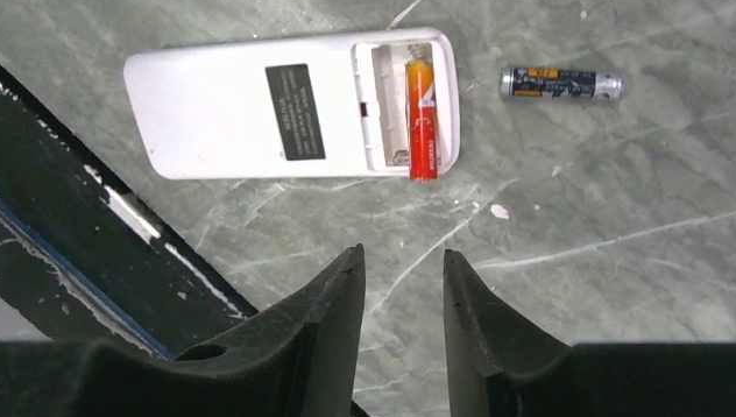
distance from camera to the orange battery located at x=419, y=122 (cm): 17.9
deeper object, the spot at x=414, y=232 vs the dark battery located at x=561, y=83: spot at x=414, y=232
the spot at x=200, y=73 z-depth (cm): 20.0
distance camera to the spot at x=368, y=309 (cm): 24.8
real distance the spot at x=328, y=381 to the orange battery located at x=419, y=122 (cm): 10.9
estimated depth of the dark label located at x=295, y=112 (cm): 19.4
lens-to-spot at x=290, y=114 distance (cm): 19.5
